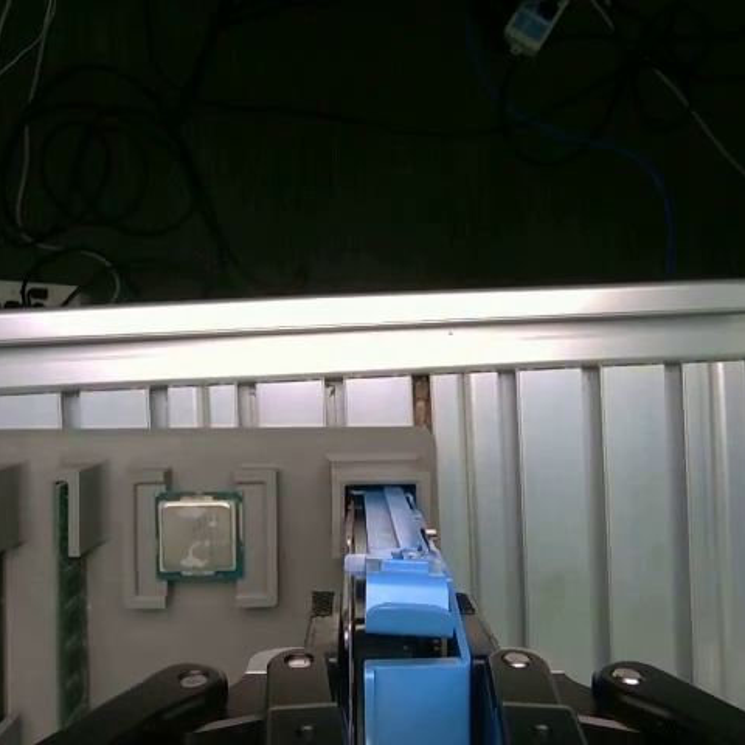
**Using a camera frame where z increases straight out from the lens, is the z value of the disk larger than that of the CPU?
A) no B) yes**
A

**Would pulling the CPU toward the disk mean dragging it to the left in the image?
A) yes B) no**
B

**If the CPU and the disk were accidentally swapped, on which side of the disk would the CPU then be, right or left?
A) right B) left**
A

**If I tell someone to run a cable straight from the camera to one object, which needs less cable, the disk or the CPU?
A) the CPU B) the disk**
B

